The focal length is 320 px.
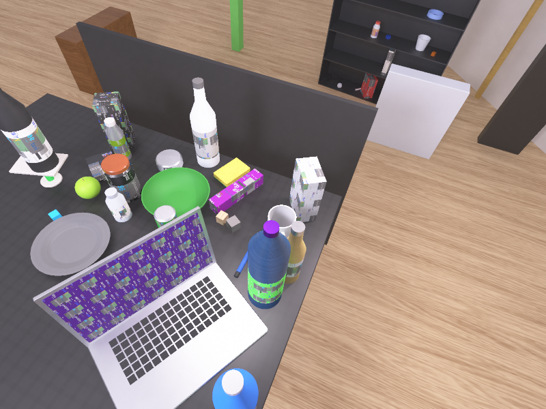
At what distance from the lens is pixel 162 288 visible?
0.79 metres

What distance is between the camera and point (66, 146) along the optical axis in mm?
1115

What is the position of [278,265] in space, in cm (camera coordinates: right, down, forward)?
(1.1, 11.9, 63.4)

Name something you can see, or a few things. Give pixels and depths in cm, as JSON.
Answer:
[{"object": "cube", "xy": [233, 223], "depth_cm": 92.8}, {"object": "box", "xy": [307, 188], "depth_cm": 85.4}, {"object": "bottle", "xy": [295, 251], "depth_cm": 73.9}]

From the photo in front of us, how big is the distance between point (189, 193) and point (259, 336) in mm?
486

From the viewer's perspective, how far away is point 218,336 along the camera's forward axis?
75.8 cm

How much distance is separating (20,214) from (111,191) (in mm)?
314

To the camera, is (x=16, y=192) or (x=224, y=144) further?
(x=224, y=144)

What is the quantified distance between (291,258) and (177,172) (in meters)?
0.50

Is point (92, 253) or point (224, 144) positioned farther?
point (224, 144)

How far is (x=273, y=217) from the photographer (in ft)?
2.97

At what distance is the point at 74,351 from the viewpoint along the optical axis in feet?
2.40

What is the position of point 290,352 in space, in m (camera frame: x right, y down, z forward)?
(0.076, 0.653, 1.425)

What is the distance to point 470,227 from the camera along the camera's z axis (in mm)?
1900

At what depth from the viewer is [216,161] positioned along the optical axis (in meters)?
1.10

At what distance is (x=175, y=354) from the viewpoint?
730 mm

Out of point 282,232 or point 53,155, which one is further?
point 53,155

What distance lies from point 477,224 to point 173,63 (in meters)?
1.85
